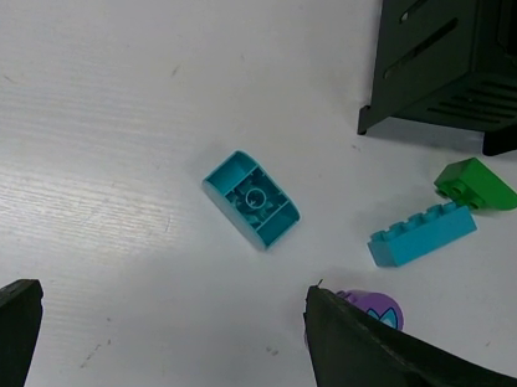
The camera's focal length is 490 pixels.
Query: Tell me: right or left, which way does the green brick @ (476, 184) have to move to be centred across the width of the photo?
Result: left
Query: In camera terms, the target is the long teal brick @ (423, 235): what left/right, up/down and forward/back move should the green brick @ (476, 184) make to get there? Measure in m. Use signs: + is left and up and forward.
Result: 0.039, -0.035, -0.003
